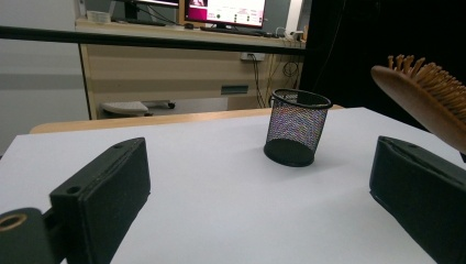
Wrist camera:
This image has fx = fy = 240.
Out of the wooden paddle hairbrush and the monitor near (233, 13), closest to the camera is the wooden paddle hairbrush.
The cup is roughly 8 centimetres across.
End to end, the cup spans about 12 centimetres.
